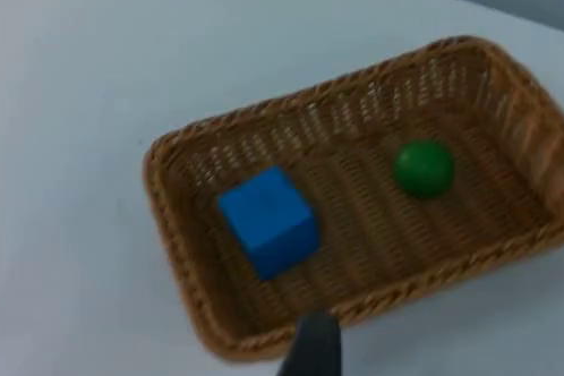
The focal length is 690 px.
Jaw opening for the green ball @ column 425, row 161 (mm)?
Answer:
43 millimetres
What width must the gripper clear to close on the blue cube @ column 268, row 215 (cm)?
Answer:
5.2 centimetres
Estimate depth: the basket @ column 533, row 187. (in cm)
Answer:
52.0 centimetres
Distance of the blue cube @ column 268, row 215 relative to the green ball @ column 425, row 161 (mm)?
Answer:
122 millimetres
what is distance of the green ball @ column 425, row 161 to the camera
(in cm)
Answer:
49.8 centimetres
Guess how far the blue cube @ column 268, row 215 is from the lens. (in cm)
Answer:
46.4 centimetres
